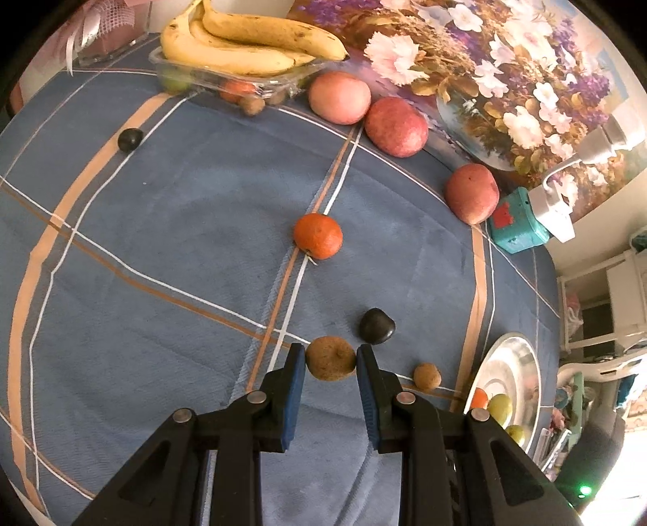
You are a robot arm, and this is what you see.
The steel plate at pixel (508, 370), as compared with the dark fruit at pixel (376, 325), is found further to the right in the image.
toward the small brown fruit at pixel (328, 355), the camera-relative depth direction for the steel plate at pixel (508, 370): closer
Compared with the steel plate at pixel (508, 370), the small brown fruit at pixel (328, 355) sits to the left in the photo.
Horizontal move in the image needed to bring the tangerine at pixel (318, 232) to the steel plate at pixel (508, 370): right.
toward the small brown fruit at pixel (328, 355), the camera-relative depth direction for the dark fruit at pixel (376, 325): closer
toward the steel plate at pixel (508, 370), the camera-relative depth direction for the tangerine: farther
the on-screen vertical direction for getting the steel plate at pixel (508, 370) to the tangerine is up
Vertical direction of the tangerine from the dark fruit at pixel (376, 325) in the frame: up
